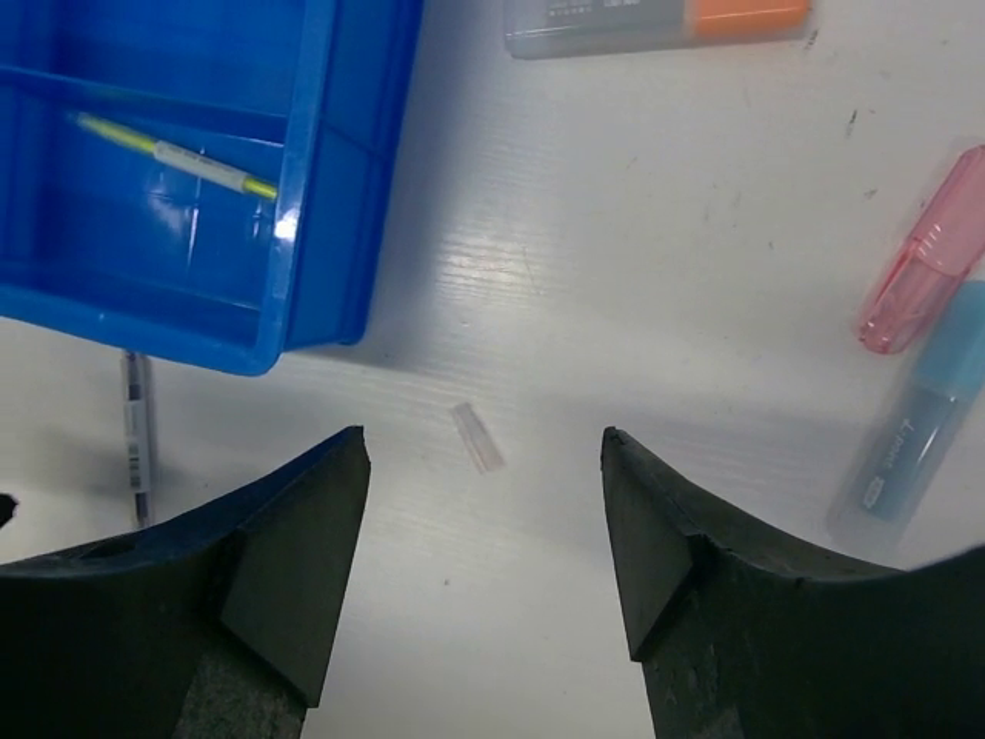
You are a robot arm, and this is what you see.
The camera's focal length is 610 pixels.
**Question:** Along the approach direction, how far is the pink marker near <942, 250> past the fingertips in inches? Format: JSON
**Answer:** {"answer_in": 4.0}

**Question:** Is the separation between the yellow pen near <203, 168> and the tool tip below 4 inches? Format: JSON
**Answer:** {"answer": false}

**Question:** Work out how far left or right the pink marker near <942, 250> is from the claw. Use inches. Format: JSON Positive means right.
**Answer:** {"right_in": 6.8}

